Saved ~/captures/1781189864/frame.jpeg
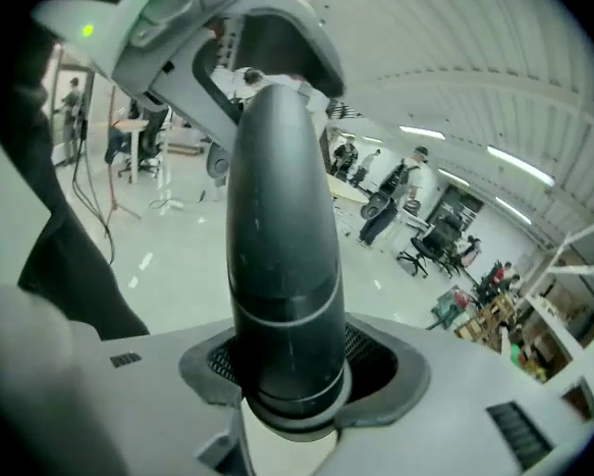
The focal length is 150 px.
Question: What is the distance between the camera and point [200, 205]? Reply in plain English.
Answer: About 1.69 meters from the camera.

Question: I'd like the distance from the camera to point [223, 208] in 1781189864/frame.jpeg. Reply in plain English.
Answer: 1.82 meters from the camera.

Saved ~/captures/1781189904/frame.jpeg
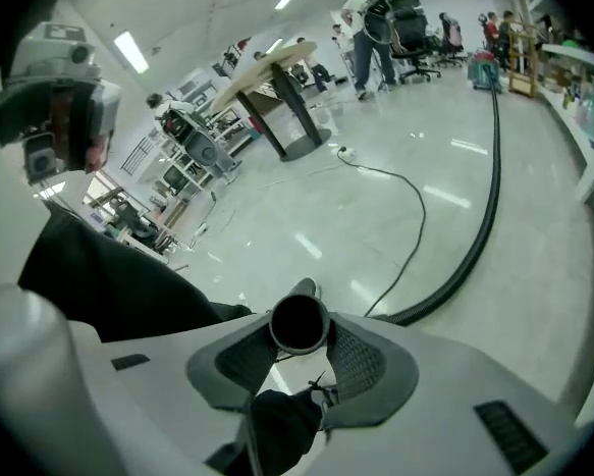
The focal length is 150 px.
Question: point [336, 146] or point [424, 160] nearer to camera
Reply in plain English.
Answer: That would be point [424, 160].

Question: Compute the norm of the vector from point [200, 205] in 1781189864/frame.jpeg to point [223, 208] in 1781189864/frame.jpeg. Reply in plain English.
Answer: roughly 0.29 meters

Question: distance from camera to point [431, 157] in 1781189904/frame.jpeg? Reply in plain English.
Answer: Approximately 0.57 meters.

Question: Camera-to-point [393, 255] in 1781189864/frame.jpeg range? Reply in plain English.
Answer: Somewhere near 2.57 meters.

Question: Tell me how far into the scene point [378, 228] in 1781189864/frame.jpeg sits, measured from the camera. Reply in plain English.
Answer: It's 2.38 meters away.

